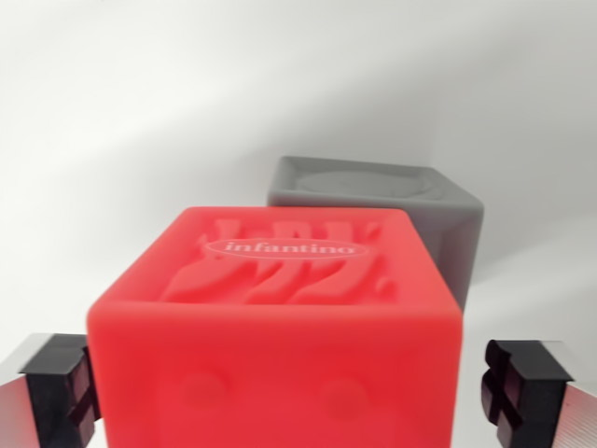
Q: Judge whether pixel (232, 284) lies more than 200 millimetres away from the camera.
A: No.
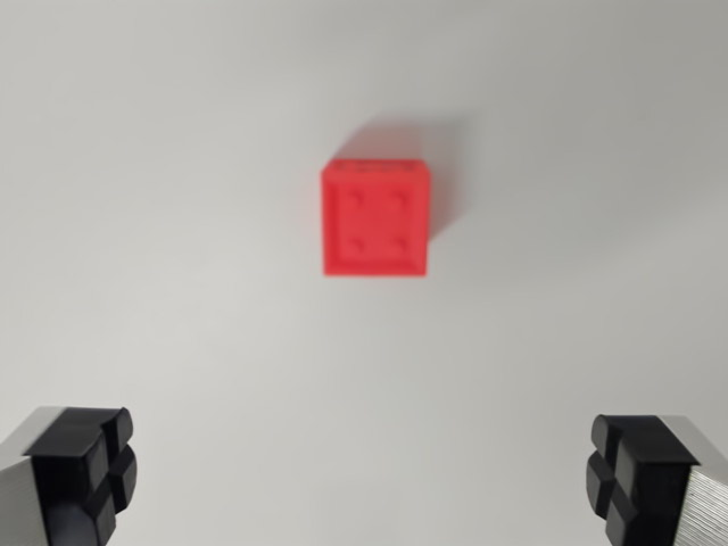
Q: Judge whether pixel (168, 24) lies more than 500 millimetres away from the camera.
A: No.
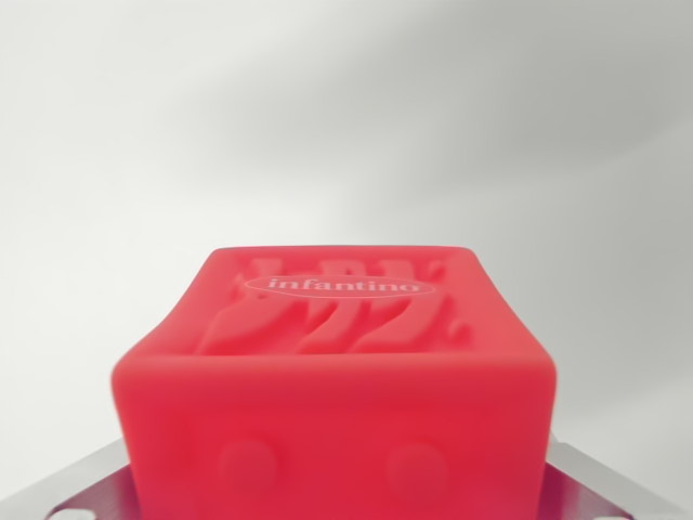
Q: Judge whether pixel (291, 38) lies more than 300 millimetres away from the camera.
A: No.
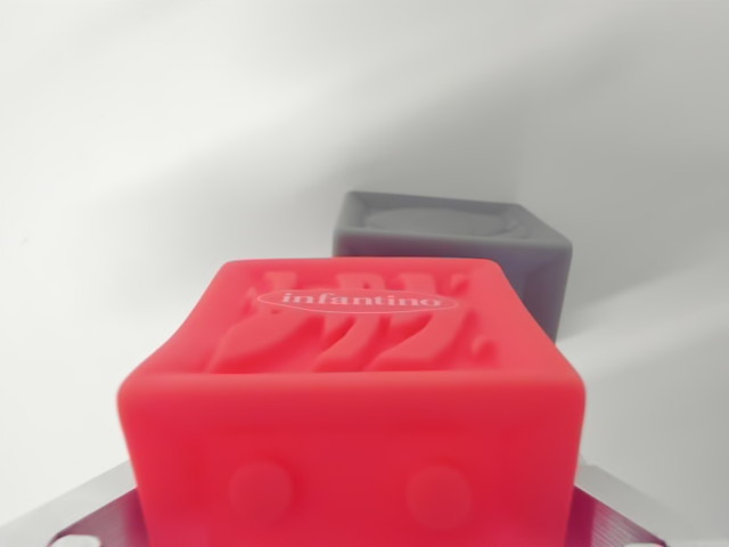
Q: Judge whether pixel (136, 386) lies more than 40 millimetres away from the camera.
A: Yes.
